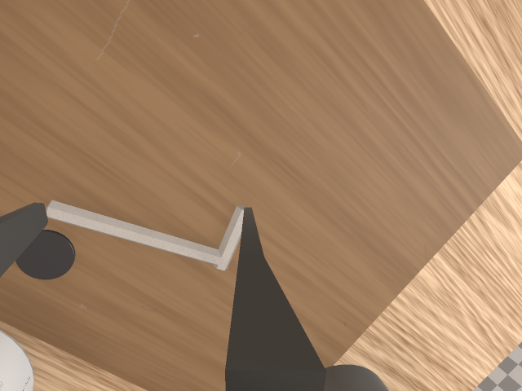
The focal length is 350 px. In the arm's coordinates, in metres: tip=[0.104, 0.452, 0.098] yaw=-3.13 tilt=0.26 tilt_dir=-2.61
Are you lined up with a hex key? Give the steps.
Hex key: at (152, 235)
Where the gripper would land: (151, 187)
Offset right in the image ≈ 0.000 m
Offset up in the image ≈ -0.019 m
Image right, in the arm's axes = (cos(yaw), sin(yaw)) = (cos(-3.13), sin(-3.13)) = (-1.000, -0.012)
Image up, in the arm's axes = (-sin(yaw), cos(yaw)) = (0.012, -1.000)
Move = offset right × image right + offset up × image up = 0.000 × (-1.000, -0.012) + (-0.019) × (0.012, -1.000) = (0.000, 0.019) m
New position = tip + move = (0.104, 0.452) + (0.000, 0.019) = (0.104, 0.471) m
Length of the move = √(0.000² + 0.019²) = 0.019 m
Lined up (within 0.02 m)? 0.019 < 0.02, so yes
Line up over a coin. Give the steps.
Coin: at (47, 256)
Where the gripper would land: (151, 187)
Offset right in the image ≈ -0.042 m
Offset up in the image ≈ -0.027 m
Image right, in the arm's axes = (cos(yaw), sin(yaw)) = (cos(-3.13), sin(-3.13)) = (-1.000, -0.012)
Image up, in the arm's axes = (-sin(yaw), cos(yaw)) = (0.012, -1.000)
Move = offset right × image right + offset up × image up = -0.042 × (-1.000, -0.012) + (-0.027) × (0.012, -1.000) = (0.042, 0.028) m
New position = tip + move = (0.104, 0.452) + (0.042, 0.028) = (0.146, 0.480) m
Length of the move = √(0.042² + 0.028²) = 0.050 m
Lined up to begin with (within 0.02 m)? 0.050 ≥ 0.02, so no
